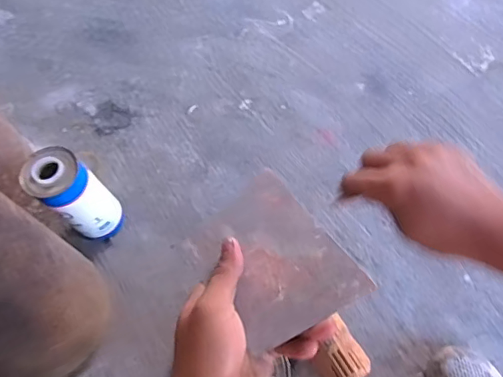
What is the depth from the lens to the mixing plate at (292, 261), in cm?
36.9
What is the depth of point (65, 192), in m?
0.763
